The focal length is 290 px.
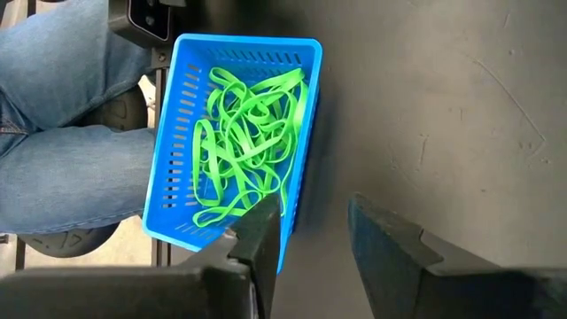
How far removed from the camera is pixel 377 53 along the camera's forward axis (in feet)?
0.730

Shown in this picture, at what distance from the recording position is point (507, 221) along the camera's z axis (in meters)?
0.190

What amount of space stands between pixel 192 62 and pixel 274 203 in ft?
0.575

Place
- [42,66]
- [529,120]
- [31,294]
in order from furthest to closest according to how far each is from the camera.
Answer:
[42,66] > [529,120] > [31,294]

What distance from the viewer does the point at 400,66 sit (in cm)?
21.7

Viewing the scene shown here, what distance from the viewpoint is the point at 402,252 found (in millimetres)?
64

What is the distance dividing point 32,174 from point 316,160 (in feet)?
1.780

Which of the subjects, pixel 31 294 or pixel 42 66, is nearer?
pixel 31 294

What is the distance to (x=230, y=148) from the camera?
0.235 m

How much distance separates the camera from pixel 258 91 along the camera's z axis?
251 millimetres

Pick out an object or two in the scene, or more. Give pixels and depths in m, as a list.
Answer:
- blue basket (177, 141): 0.230 m

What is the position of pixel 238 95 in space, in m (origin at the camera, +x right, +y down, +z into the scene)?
(-0.035, -0.053, 0.239)

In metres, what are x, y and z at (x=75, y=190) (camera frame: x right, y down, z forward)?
(-0.362, 0.057, 0.502)

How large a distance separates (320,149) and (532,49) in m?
0.157

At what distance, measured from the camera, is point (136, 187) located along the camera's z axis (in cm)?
51.2

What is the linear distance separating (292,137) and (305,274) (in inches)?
4.42

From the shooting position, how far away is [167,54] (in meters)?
0.282

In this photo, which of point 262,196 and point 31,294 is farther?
point 262,196
